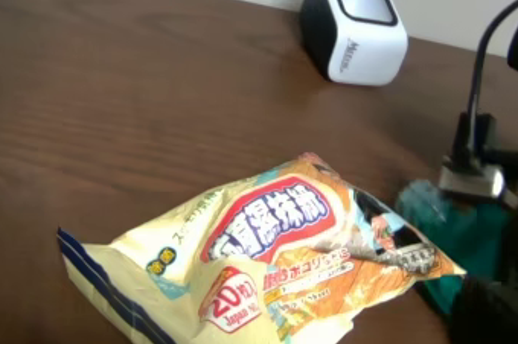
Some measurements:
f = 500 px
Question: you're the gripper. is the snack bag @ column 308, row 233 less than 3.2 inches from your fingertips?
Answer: no

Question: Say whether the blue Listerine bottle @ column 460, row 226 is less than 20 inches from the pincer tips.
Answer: yes

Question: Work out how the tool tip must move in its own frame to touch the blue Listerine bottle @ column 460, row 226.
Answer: 6.2 inches right, then 4.8 inches down, then 7.1 inches forward

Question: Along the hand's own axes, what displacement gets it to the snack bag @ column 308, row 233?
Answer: 2.0 inches right, then 3.5 inches down, then 5.2 inches forward

